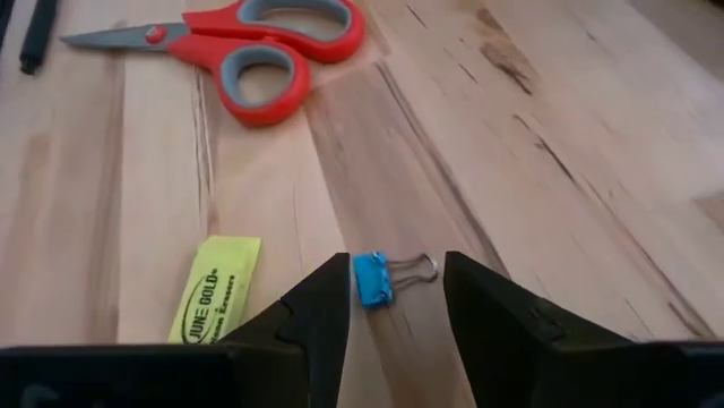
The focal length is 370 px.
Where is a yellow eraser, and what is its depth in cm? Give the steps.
Location: (216, 290)
Endpoints: (186, 281), (246, 300)
Apparent size = √((246 − 186)² + (300 − 281)²) = 63 px
Actual size ≈ 2.2 cm
Distance = focal length × actual size ÷ apparent size = 370 × 2.2 ÷ 63 = 12.9 cm
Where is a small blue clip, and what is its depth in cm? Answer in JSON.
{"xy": [372, 279], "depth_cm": 11.3}
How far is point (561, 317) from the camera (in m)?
0.067
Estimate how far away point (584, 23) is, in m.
0.138
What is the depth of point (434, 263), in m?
0.112
